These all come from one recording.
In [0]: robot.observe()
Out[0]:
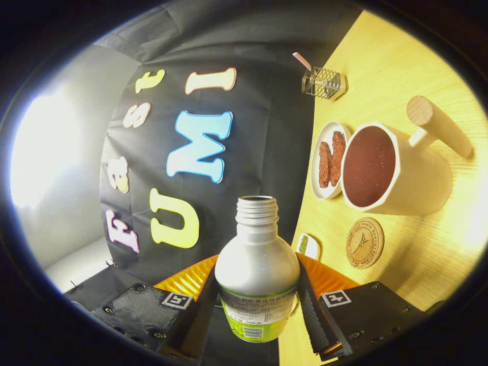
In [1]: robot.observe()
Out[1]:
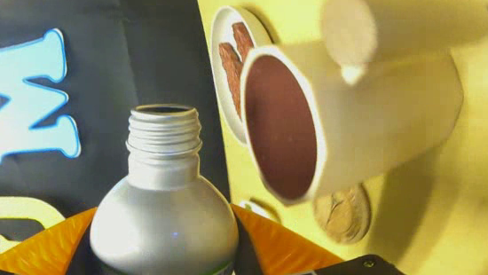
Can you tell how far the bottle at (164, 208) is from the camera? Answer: 4.0 in
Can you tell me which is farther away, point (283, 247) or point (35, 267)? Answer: Point (283, 247)
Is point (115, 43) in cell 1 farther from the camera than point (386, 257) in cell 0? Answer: Yes
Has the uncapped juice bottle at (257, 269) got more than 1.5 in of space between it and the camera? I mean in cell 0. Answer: Yes
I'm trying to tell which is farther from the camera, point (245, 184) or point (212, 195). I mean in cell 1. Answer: Point (245, 184)
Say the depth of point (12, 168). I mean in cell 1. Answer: 21.9 in
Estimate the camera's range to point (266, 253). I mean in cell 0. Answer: 3.8 in
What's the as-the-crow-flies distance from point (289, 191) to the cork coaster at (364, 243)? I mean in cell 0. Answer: 18.5 in
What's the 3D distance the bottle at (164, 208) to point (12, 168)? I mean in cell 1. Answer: 27.7 in
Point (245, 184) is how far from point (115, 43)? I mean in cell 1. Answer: 17.8 in
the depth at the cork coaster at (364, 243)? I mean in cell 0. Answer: 6.9 in
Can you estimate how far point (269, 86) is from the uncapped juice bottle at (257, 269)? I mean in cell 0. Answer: 30.8 in
